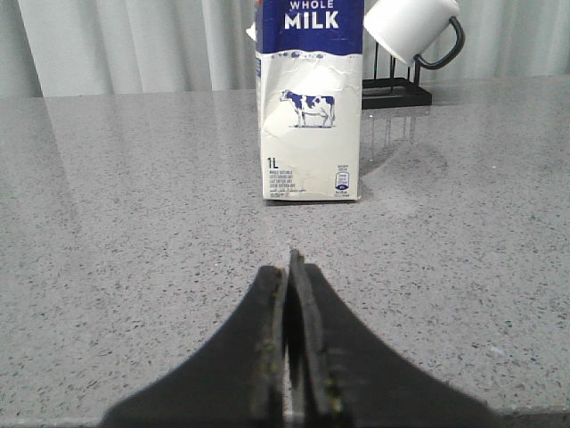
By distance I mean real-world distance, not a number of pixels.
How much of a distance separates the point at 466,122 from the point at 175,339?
0.43 metres

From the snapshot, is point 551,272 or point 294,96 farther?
point 294,96

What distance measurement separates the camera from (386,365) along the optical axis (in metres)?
0.07

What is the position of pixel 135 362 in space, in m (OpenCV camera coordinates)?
(-0.069, 0.078, 0.203)

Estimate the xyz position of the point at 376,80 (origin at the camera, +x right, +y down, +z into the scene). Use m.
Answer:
(0.145, -0.181, 0.699)

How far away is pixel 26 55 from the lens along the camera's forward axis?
72.6cm

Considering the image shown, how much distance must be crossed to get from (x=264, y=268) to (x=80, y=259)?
21.6cm

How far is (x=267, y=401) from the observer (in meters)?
0.06

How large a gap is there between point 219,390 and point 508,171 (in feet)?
1.25

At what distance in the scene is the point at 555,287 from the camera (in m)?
0.24

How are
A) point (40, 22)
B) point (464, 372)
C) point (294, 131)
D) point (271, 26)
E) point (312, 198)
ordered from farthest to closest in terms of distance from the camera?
point (40, 22)
point (312, 198)
point (294, 131)
point (271, 26)
point (464, 372)

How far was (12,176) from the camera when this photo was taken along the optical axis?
0.43 m

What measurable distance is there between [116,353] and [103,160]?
0.965 feet

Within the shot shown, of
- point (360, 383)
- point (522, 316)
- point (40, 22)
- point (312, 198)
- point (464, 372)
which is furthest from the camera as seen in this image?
point (40, 22)

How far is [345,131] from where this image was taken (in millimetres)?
312

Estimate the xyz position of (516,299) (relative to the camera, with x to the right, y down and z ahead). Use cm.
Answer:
(12.1, 5.5, 23.1)

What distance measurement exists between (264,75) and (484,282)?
0.619 ft

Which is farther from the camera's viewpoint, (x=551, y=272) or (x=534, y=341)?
(x=551, y=272)

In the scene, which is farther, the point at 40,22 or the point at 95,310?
the point at 40,22

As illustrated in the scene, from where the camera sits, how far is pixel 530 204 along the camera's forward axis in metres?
0.32

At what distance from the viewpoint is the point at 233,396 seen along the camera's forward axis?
0.06m

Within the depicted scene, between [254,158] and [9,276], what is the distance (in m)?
0.24

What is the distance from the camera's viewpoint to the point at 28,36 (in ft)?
2.31
